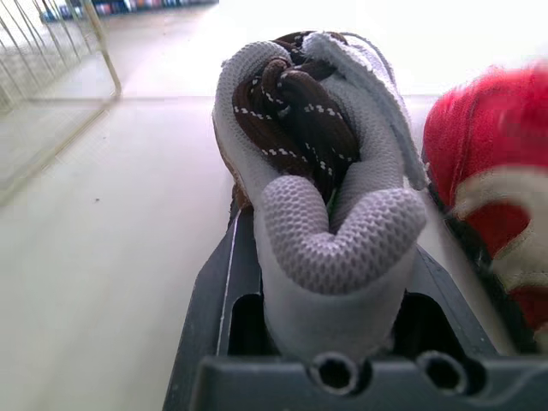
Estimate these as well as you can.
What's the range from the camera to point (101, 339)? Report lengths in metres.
0.106 m

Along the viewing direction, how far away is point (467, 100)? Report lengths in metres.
0.106 m

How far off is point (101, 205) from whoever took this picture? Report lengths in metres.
0.158 m

